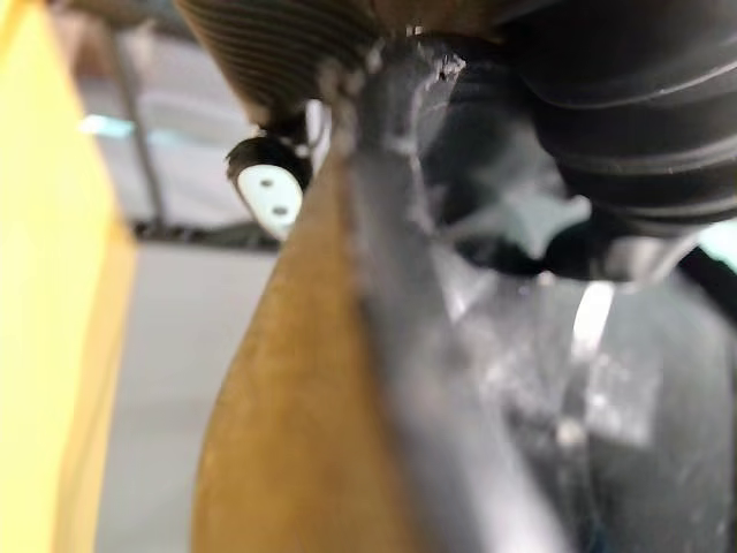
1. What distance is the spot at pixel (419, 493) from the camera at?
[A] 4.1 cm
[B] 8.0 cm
A
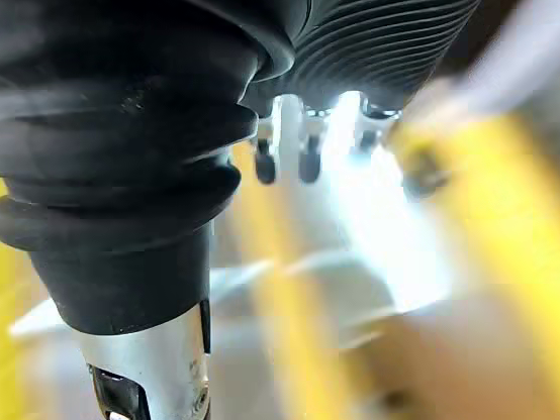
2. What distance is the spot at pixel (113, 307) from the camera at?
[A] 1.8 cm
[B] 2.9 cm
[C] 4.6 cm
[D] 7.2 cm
D
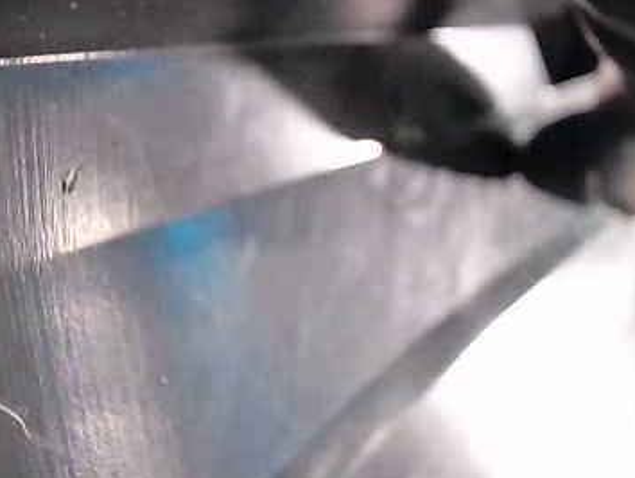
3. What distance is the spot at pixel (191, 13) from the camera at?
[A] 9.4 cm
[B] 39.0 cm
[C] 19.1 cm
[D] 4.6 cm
A
